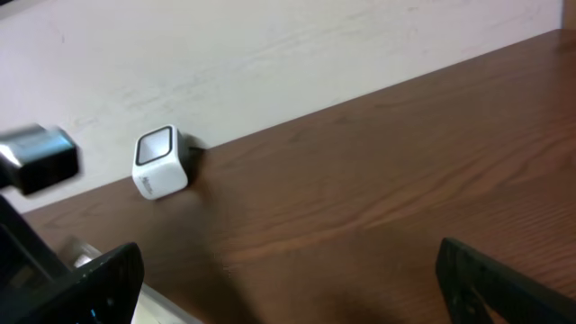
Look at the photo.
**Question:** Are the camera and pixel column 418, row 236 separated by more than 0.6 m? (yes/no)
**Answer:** No

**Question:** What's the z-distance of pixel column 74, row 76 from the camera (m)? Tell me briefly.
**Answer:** 0.542 m from the camera.

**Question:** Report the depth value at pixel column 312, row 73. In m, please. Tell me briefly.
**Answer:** 0.560 m or so.

